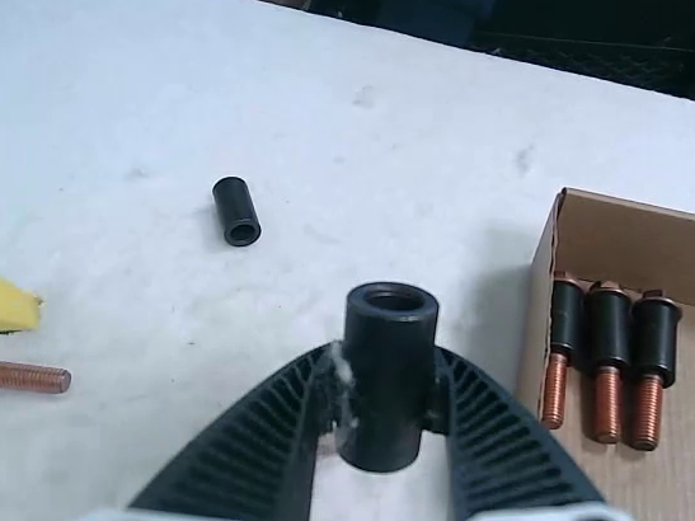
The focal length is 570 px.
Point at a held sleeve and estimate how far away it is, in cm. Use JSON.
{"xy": [391, 323], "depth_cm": 12.0}
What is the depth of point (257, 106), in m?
0.357
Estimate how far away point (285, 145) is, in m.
0.335
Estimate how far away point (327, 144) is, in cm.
33.9
